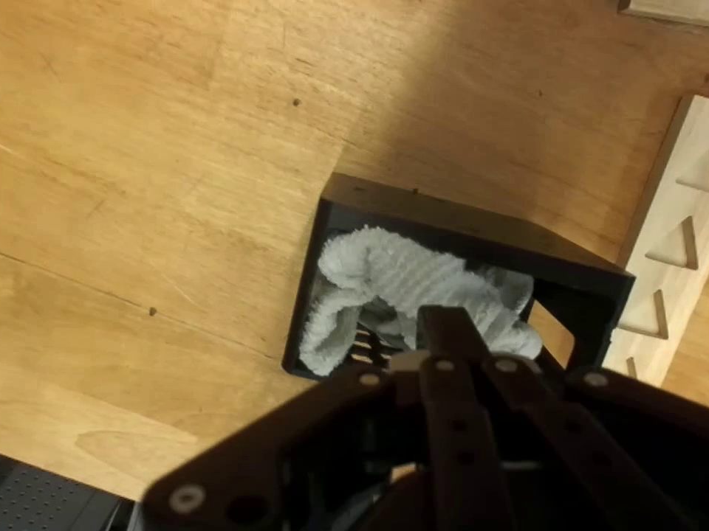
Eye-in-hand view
From the camera, how far is the surface at (x=567, y=169) (cm)? A rough figure will do. 34
From the camera, how far is the white towel located at (x=425, y=276) (cm)? A rough figure will do. 21
From the camera, how far is the surface at (x=33, y=504) (cm)? A rough figure will do. 102
